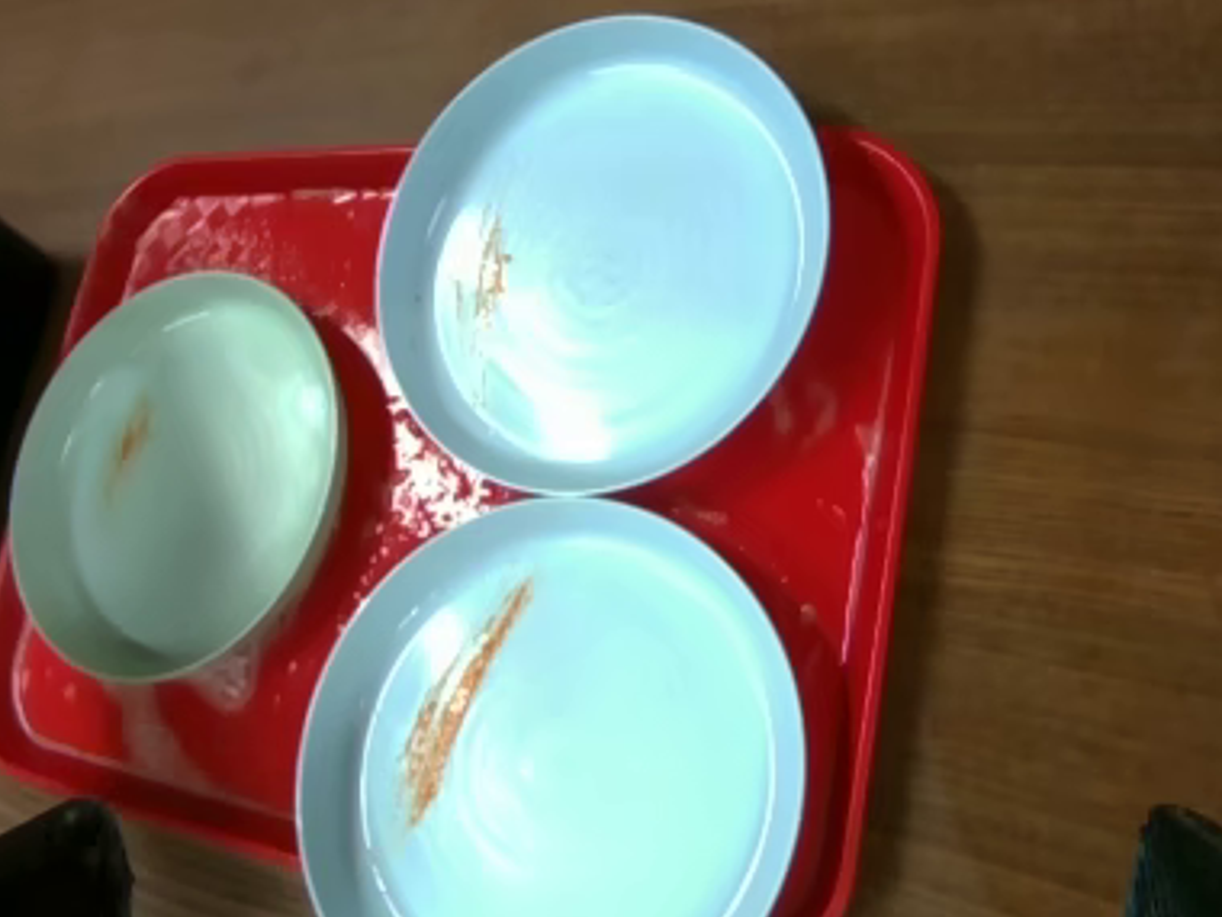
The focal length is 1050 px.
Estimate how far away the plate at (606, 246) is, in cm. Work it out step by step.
Actual span ~ 18.5 cm
Opposite edges: (466, 458), (741, 46)
Span in pixels = sqrt((741 - 466)**2 + (458 - 46)**2) = 495 px
Depth = focal length * actual span / span in pixels = 1050 * 18.5 / 495 = 39.2 cm
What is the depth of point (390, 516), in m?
0.427
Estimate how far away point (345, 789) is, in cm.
38.1
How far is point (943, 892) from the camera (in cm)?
32.0
